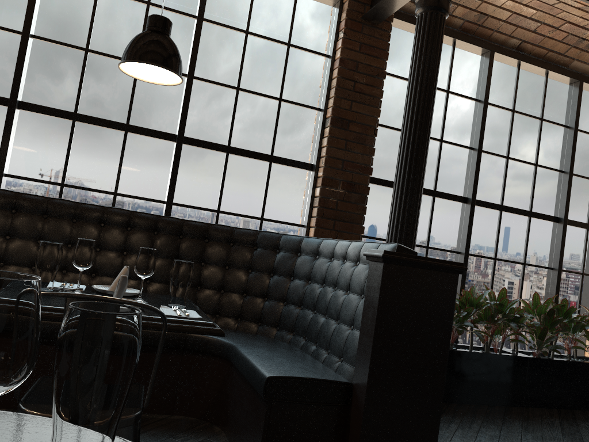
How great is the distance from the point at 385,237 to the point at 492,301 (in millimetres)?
1157

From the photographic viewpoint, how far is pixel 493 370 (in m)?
4.56

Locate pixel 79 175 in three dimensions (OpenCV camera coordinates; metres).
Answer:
(-1.68, -0.36, 3.97)

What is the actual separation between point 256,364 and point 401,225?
1.44 metres

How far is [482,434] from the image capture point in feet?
12.0

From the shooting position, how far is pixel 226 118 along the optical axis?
172 inches

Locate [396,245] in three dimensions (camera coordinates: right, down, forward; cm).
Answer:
(52, 12, 260)

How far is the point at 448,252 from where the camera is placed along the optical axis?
16.8 feet

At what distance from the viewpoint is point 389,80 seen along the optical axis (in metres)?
4.91

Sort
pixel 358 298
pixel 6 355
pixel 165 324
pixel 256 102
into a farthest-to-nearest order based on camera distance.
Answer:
pixel 256 102 > pixel 358 298 > pixel 165 324 > pixel 6 355

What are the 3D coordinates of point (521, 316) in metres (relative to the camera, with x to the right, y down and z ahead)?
(2.08, 0.87, 4.66)

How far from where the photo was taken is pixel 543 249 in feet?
18.1

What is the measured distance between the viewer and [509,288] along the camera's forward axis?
536 cm

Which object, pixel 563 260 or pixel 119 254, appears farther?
pixel 563 260

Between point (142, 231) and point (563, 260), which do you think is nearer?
point (142, 231)

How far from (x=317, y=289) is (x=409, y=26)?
3.05 meters

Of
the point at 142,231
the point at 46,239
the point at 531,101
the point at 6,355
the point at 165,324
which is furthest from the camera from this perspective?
the point at 531,101

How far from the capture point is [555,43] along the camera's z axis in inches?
208

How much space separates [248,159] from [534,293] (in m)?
3.10

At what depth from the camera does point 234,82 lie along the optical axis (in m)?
4.39

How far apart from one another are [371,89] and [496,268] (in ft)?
7.54

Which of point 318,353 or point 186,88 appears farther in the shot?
point 186,88

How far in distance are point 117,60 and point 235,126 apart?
1068mm
